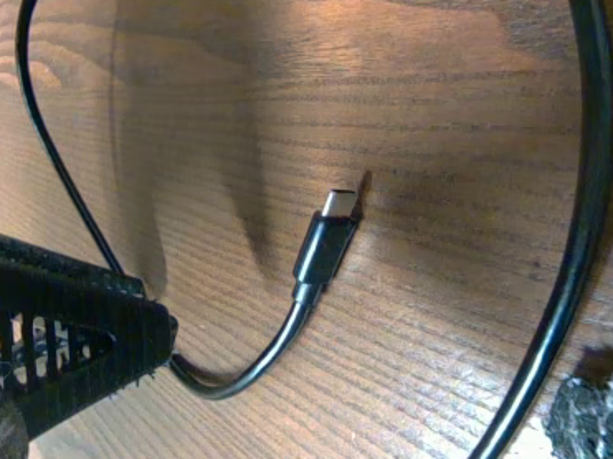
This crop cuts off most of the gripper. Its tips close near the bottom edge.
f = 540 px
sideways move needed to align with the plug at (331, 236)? 1.2 centimetres right
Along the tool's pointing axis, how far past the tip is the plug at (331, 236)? Around 4.9 centimetres
